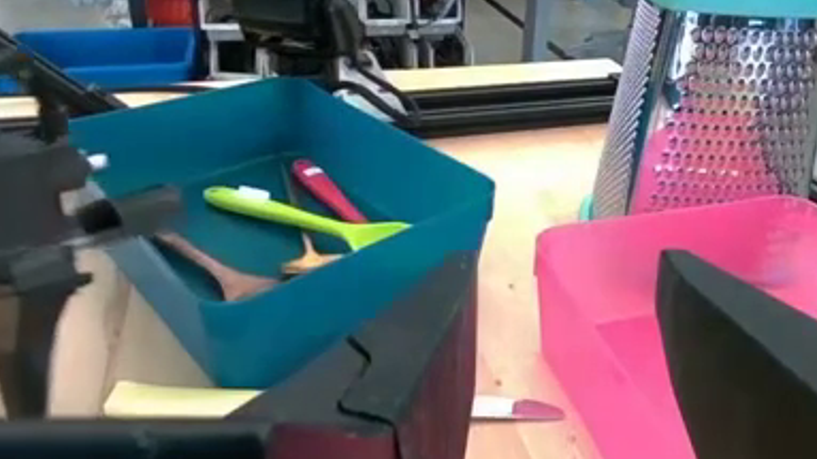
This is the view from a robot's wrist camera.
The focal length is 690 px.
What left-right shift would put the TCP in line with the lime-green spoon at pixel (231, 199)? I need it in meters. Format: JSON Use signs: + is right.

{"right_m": -0.198}

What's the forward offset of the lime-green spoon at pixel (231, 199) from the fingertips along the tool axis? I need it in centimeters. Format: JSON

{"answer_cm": 34.0}

